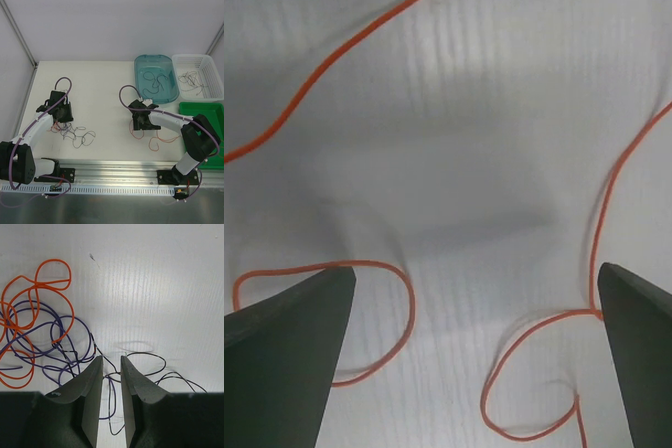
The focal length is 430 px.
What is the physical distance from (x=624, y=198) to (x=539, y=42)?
2.91 inches

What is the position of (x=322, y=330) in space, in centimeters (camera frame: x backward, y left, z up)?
(-12.6, 3.6, -3.1)

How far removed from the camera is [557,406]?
223 millimetres

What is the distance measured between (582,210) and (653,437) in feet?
0.312

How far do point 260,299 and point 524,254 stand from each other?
10.5 cm

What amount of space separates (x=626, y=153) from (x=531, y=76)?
0.168 feet

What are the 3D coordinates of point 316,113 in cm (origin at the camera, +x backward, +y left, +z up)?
(-14.3, 4.3, 3.6)

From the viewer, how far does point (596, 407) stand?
0.230 metres

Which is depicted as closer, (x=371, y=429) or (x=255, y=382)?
(x=255, y=382)

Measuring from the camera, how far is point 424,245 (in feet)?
0.555

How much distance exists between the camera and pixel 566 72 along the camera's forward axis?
0.501 ft

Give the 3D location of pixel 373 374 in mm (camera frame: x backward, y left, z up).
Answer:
(-189, 32, -66)

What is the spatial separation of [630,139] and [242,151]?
142 millimetres

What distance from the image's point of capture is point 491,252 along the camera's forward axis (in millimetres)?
176

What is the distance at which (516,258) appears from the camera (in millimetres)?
180

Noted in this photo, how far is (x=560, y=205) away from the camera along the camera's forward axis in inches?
6.82

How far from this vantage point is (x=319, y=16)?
0.133m

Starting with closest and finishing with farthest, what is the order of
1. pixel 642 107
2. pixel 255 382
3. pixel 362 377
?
pixel 255 382
pixel 642 107
pixel 362 377

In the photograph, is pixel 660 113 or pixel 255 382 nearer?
pixel 255 382

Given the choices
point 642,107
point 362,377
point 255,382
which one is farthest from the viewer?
point 362,377

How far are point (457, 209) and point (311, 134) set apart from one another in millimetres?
58

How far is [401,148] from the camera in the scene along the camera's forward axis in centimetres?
15.3

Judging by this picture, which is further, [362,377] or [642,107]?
[362,377]
